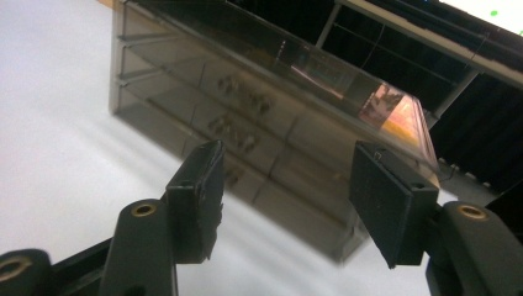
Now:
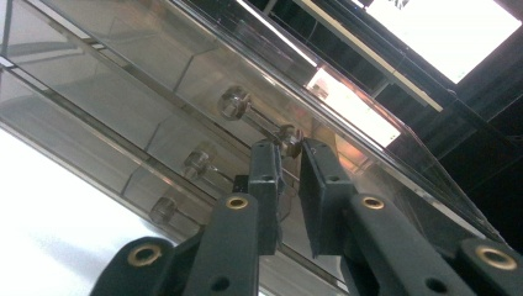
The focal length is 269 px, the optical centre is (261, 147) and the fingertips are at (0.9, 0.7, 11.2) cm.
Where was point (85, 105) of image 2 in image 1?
[166, 106]
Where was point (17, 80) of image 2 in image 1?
[129, 93]
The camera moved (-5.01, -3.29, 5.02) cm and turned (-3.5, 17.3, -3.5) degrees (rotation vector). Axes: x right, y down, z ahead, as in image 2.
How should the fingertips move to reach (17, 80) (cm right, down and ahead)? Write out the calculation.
Match in image 1: (129, 93)
Lens distortion: small
With the camera's turn undone = (129, 93) rotated by (3.5, -17.3, 3.5) degrees = (8, 48)
Disparity in y = 48 - 80 = -32 px
Pixels from centre = 48 - 147 = -99 px
Depth = (focal length × move down - pixels from centre × move ahead) / disparity = (269 × (-3.29) - (-99) × 5.02) / (-32) = (-885.01 - (-496.98)) / (-32) = -388.03 / (-32) = 12.1 cm
Right of the camera = (x - centre x) × depth / focal length = (17 - 261) × 12.1 / 269 = -11.0 cm
Down from the camera = (y - centre y) × depth / focal length = (80 - 147) × 12.1 / 269 = -3.0 cm
From the fingertips = (right, down, depth) - fingertips = (-11.0, -3.0, 12.1) - (0.9, 0.7, 11.2) = (-11.9, -3.7, 0.9) cm
Between the fingers? no
